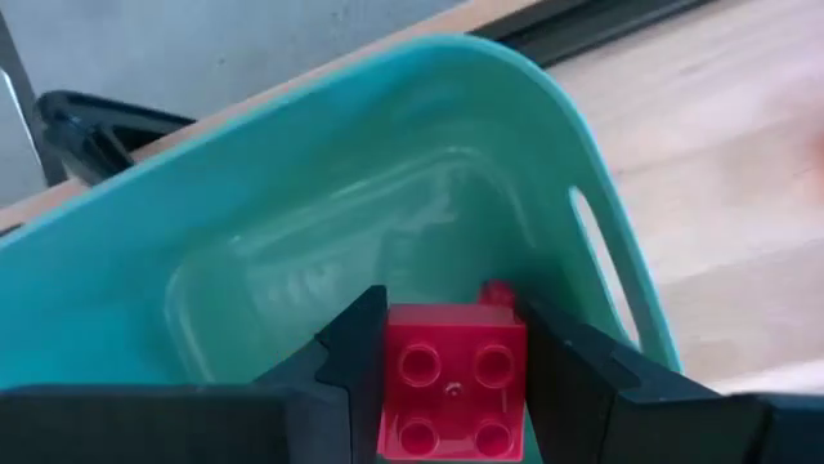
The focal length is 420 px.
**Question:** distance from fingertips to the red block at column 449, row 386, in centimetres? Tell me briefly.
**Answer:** Roughly 2.5 centimeters.

